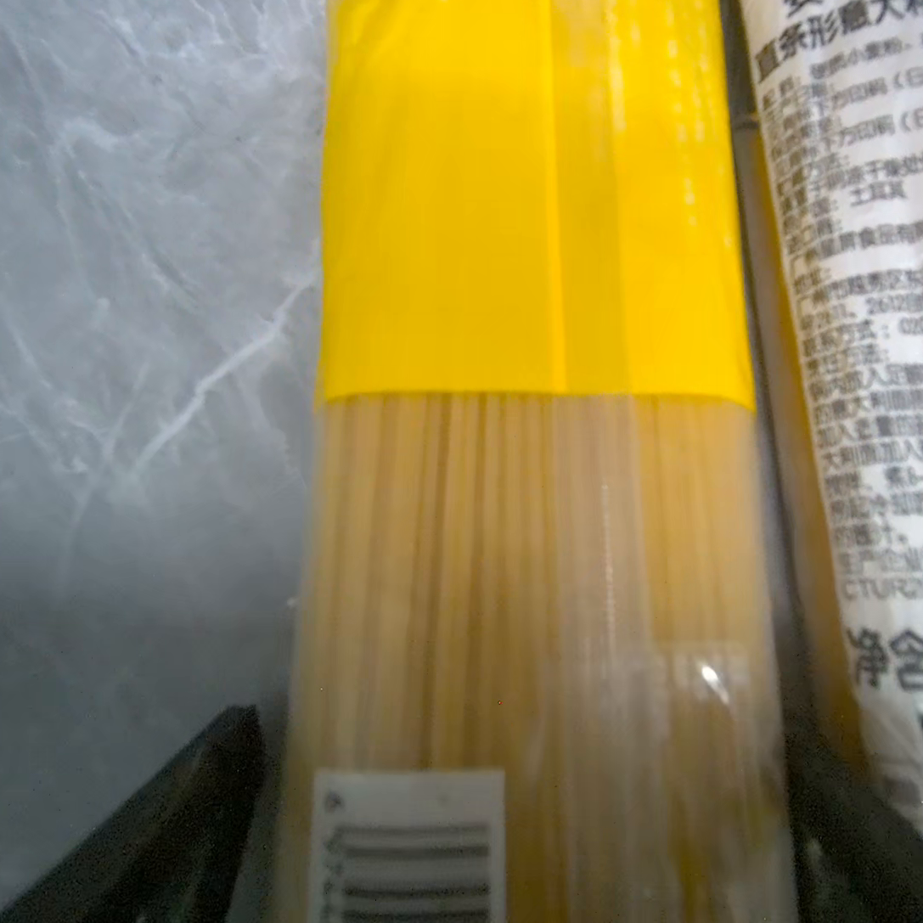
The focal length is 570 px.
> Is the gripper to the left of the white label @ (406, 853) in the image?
No.
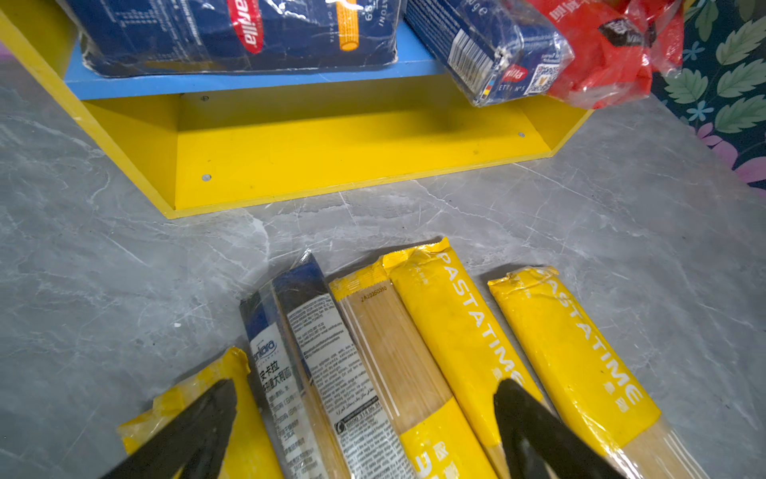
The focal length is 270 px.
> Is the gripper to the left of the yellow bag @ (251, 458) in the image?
No.
